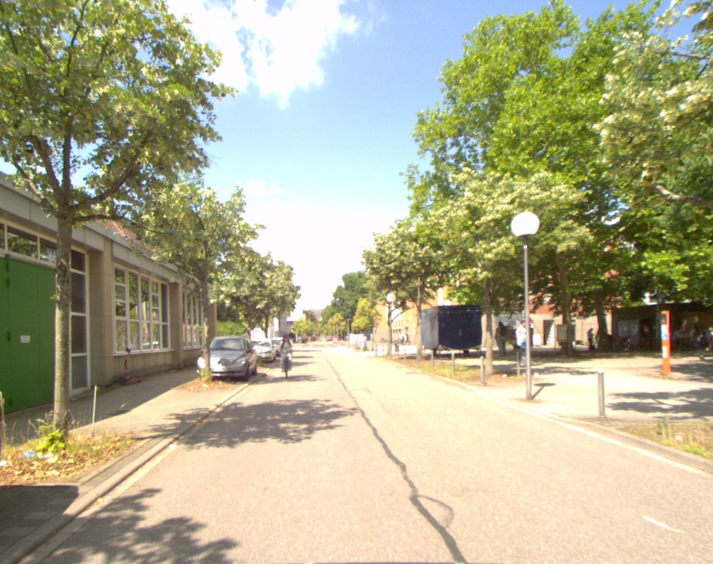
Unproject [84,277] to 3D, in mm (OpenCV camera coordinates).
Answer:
(-8011, -156, 12433)

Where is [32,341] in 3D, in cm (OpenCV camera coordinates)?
(-775, 140, 979)

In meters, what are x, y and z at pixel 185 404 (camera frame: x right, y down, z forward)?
(-4.32, 3.04, 10.50)

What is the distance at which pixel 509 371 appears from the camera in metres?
16.9

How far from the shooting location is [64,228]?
537 cm

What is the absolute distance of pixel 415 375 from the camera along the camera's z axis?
717 inches

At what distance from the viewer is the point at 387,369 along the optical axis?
71.0 ft

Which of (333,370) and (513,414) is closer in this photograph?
(513,414)

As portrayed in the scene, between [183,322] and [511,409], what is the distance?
1573cm

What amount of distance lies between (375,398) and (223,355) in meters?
6.32

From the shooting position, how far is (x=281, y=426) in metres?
7.96

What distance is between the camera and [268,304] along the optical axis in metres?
31.0

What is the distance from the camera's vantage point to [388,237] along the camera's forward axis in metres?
23.4

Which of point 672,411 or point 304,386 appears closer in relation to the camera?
point 672,411

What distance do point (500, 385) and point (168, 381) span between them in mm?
11456

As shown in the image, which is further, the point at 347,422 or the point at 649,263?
the point at 649,263

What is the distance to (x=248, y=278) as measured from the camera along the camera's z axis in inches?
836

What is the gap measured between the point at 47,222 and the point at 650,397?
1201 centimetres

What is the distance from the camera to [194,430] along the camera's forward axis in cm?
744

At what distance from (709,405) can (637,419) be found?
2.03 meters

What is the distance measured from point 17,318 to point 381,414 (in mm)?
8377

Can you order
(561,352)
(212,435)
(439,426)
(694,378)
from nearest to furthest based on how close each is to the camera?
(212,435), (439,426), (694,378), (561,352)

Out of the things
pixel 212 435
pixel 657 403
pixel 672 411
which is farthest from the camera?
pixel 657 403
